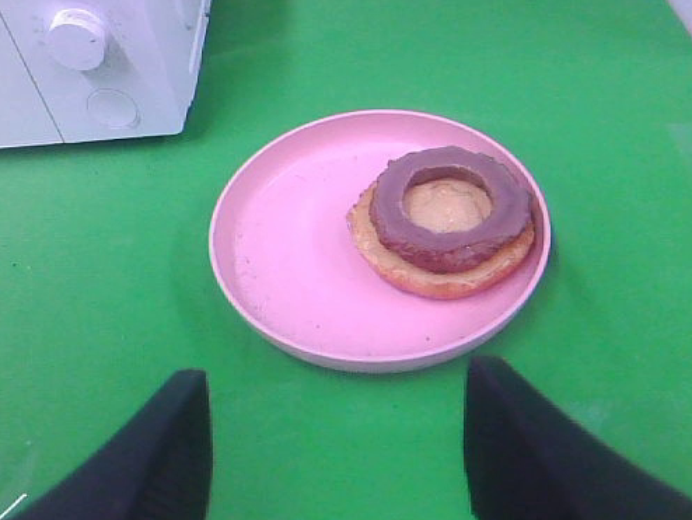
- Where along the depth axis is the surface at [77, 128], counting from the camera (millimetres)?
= 507
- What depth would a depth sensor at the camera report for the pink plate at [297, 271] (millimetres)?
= 453
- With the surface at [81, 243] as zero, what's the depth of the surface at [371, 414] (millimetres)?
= -89
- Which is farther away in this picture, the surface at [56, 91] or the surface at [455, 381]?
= surface at [56, 91]
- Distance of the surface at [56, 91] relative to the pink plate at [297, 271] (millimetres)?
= 212
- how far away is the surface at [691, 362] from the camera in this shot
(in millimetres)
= 410
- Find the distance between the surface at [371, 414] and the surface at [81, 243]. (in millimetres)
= 240
